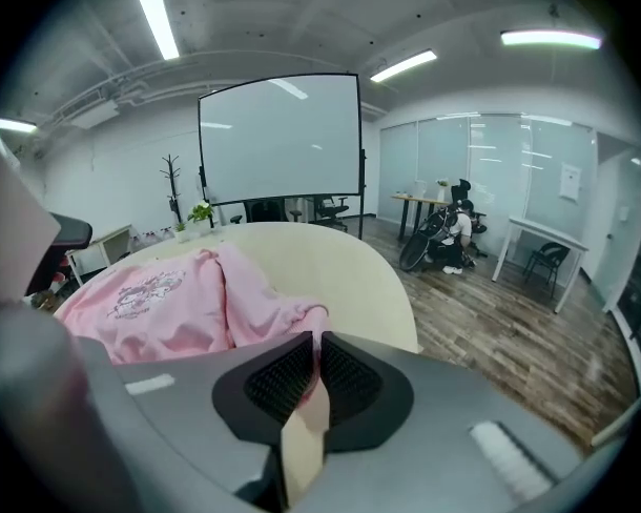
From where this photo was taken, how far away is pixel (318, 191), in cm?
109.5
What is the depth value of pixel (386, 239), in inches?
105.6
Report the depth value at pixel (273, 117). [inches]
33.4
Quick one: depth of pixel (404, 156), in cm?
302.7
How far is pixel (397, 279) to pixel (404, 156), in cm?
402.0
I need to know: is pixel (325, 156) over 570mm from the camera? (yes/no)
yes
